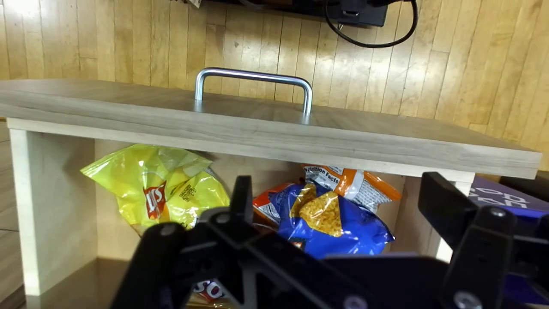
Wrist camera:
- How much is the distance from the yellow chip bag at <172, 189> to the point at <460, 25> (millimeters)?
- 990 mm.
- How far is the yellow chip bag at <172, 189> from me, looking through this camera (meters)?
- 0.332 m.
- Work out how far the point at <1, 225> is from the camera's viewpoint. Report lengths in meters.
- 0.431 m.
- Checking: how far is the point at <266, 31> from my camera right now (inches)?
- 37.8 in.
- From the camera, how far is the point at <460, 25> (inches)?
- 37.0 in.
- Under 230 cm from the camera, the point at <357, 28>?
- Yes.
